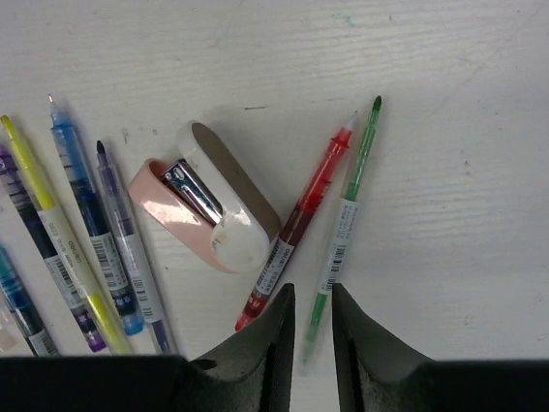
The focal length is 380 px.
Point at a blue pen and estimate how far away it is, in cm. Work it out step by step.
Position in the image: (63, 131)
Opposite edges: (50, 96), (135, 333)
Size in the image = sqrt((135 - 50)^2 + (333 - 96)^2) = 252 px
Actual size: about 12.4 cm
Depth = focal length * actual size / size in the image = 380 * 12.4 / 252 = 18.7 cm
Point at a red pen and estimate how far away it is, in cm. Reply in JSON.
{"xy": [306, 207], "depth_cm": 17.3}
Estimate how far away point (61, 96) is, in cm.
17.2
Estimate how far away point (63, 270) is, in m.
0.198
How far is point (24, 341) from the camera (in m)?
0.221
